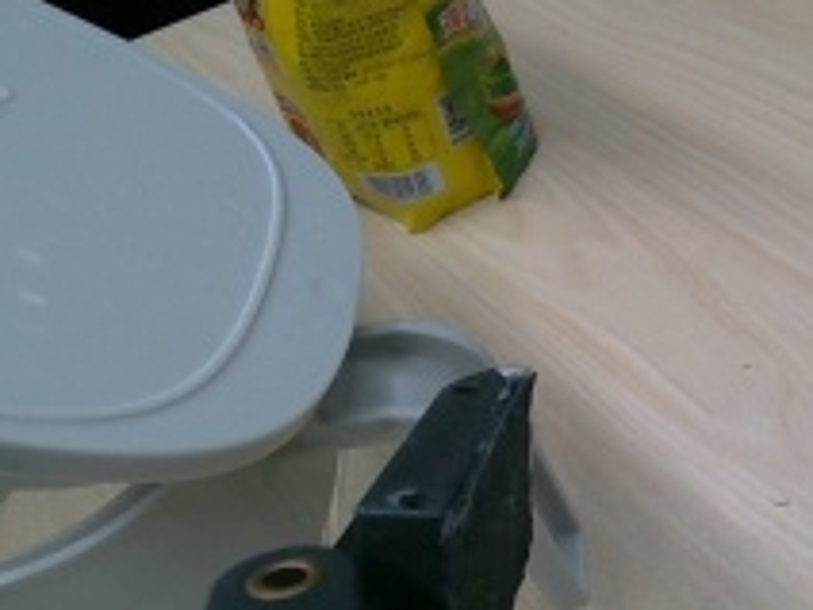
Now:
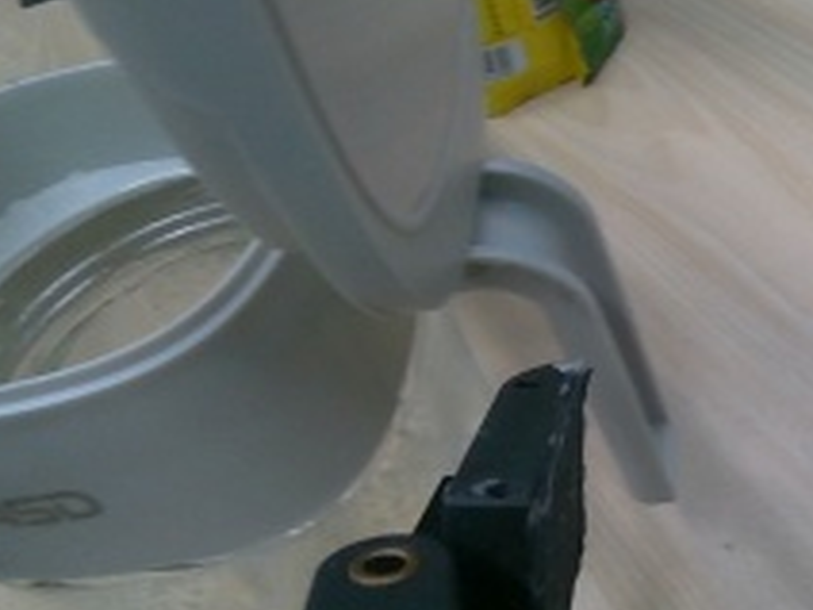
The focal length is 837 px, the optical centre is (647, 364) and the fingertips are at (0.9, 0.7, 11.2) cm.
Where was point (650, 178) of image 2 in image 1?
[563, 287]
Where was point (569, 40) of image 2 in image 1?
[483, 160]
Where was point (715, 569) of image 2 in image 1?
out of view
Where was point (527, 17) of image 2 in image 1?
[442, 142]
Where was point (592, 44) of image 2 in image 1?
[506, 161]
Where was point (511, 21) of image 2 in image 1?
[427, 147]
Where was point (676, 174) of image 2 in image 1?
[588, 282]
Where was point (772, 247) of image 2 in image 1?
[677, 349]
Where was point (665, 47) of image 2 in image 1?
[575, 160]
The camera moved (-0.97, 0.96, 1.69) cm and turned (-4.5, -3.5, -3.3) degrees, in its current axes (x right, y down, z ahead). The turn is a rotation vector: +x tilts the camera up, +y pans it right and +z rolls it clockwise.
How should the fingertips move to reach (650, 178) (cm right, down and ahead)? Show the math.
Match in image 1: (563, 287)
Lens distortion: small
Corrected for the turn = (563, 287) rotated by (4.5, 3.5, 3.3) degrees = (620, 217)
Shift in y = 217 - 178 = 39 px
Pixels from centre = 217 - 364 = -147 px
Depth = (focal length * move down - pixels from centre * move ahead) / shift = (837 * 0.96 - (-147) * 1.69) / 39 = (803.52 - (-248.43)) / 39 = 1051.95 / 39 = 27.0 cm
Right of the camera = (x - centre x) * depth / focal length = (650 - 647) * 27.0 / 837 = 0.1 cm
Down from the camera = (y - centre y) * depth / focal length = (178 - 364) * 27.0 / 837 = -6.0 cm
From the fingertips = (right, down, depth) - fingertips = (0.1, -6.0, 27.0) - (0.9, 0.7, 11.2) = (-0.8, -6.7, 15.8) cm
Between the fingers? no
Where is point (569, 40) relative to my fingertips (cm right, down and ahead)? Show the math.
Match in image 1: (483, 160)
Lens distortion: small
Corrected for the turn = (483, 160) rotated by (4.5, 3.5, 3.3) degrees = (546, 83)
Shift in y = 83 - 40 = 43 px
Pixels from centre = 83 - 364 = -281 px
Depth = (focal length * move down - pixels from centre * move ahead) / shift = (837 * 0.96 - (-281) * 1.69) / 43 = (803.52 - (-474.89)) / 43 = 1278.41 / 43 = 29.7 cm
Right of the camera = (x - centre x) * depth / focal length = (569 - 647) * 29.7 / 837 = -2.8 cm
Down from the camera = (y - centre y) * depth / focal length = (40 - 364) * 29.7 / 837 = -11.5 cm
From the fingertips = (right, down, depth) - fingertips = (-2.8, -11.5, 29.7) - (0.9, 0.7, 11.2) = (-3.7, -12.2, 18.5) cm
Between the fingers? no
